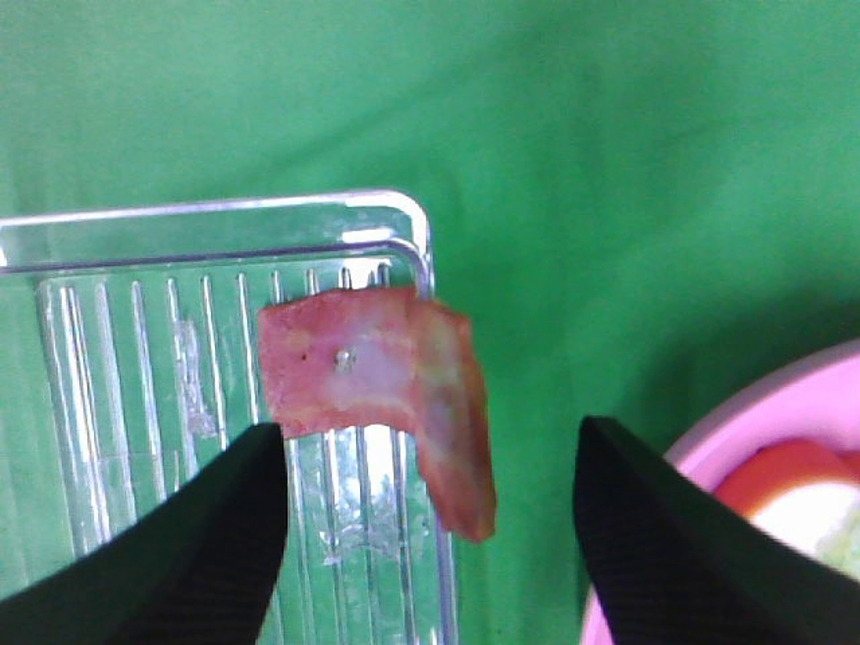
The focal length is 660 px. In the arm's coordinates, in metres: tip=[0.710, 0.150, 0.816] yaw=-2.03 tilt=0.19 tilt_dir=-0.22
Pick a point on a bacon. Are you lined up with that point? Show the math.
Bacon: at (376, 383)
Spot straight below the gripper: (427, 453)
Offset right in the picture: about -0.017 m
Offset up in the picture: about -0.012 m (as if seen from straight overhead; perspective puts the point's pixel above the landing spot)
Picture right, in the arm's axes = (cos(yaw), sin(yaw)) = (cos(-2.03), sin(-2.03)) = (-0.443, -0.896)
Picture up, in the arm's axes = (-sin(yaw), cos(yaw)) = (0.896, -0.443)
Move = offset right * picture right + offset up * picture up = -0.017 * (-0.443, -0.896) + (-0.012) * (0.896, -0.443) = (-0.003, 0.021) m
New position = tip + move = (0.710, 0.150) + (-0.003, 0.021) = (0.707, 0.171) m
Length of the move = sqrt((-0.003)^2 + 0.021^2) = 0.021 m
Lined up (within 0.02 m)? 0.021 >= 0.02, so no
